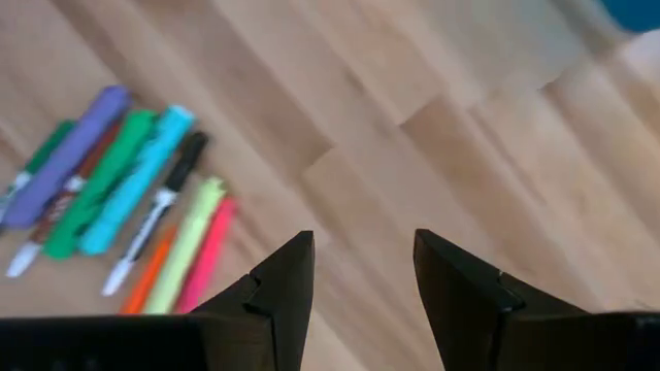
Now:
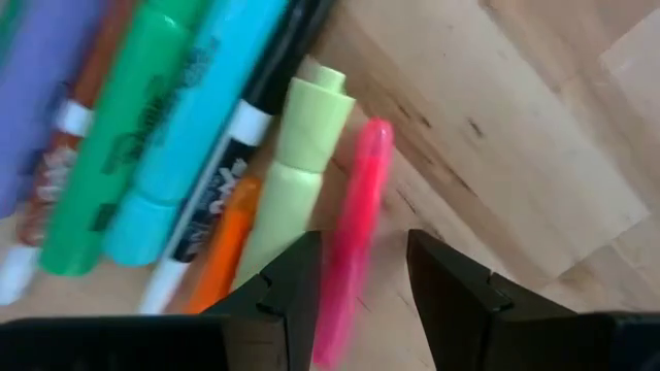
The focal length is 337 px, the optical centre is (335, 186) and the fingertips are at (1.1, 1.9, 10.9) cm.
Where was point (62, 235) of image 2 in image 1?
[57, 238]
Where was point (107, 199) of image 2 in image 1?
[84, 221]
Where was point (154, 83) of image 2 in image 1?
[116, 171]
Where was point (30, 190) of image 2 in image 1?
[43, 215]
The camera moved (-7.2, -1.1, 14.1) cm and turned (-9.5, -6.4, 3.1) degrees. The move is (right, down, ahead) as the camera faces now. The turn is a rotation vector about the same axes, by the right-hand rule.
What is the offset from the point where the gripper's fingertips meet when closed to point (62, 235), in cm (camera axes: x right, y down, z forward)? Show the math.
Same point in image 1: (57, 238)
Lens distortion: too large to triangulate
Depth ≈ 11.0 cm
Right of the camera ≈ -9.1 cm
Down from the camera ≈ 1.6 cm
From the fingertips = (right, down, depth) - fingertips = (-9.1, 1.6, 11.0) - (1.1, 1.9, 10.9) = (-10.2, -0.3, 0.1) cm
Would closing now pinch that exact spot? no
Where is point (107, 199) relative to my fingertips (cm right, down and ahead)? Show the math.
Same point in image 1: (84, 221)
Lens distortion: small, but the point shifts too little to triangulate reliably
Depth ≈ 10.6 cm
Right of the camera = (x - centre x) · depth / focal length = (107 - 335) · 10.6 / 337 = -7.2 cm
Down from the camera = (y - centre y) · depth / focal length = (199 - 186) · 10.6 / 337 = 0.4 cm
From the fingertips = (right, down, depth) - fingertips = (-7.2, 0.4, 10.6) - (1.1, 1.9, 10.9) = (-8.3, -1.5, -0.3) cm
Would closing now pinch that exact spot? no
